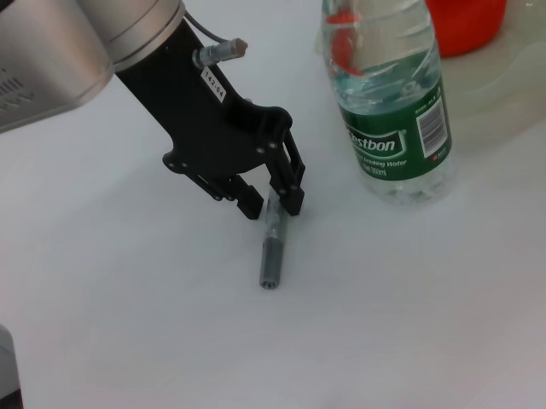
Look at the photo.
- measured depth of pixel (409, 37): 24.6 cm
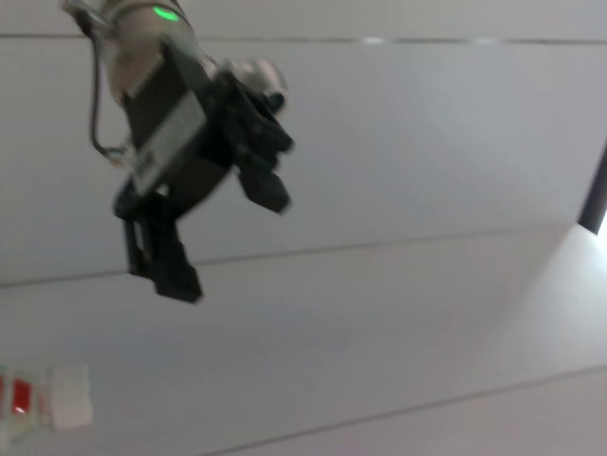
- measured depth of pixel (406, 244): 96.4 cm
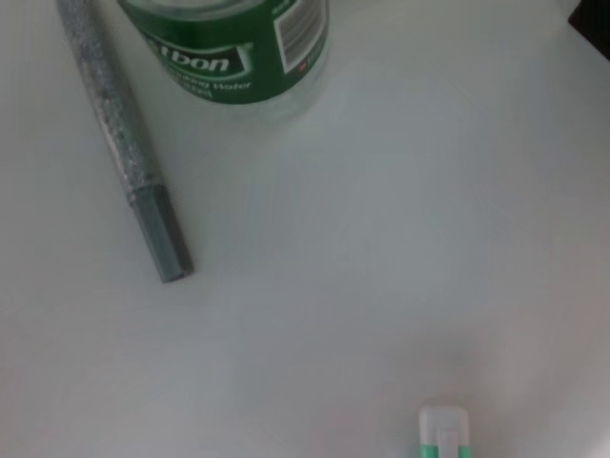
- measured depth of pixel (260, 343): 19.8 cm
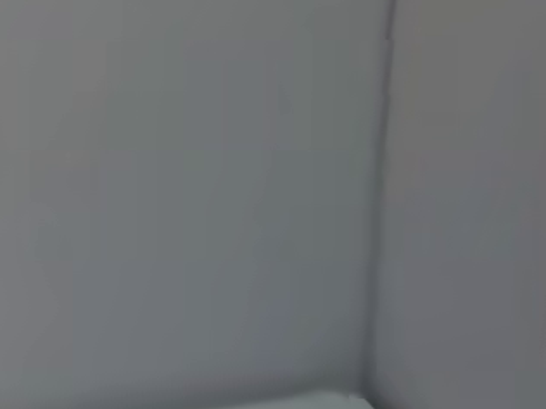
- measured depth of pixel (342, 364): 87.2 cm
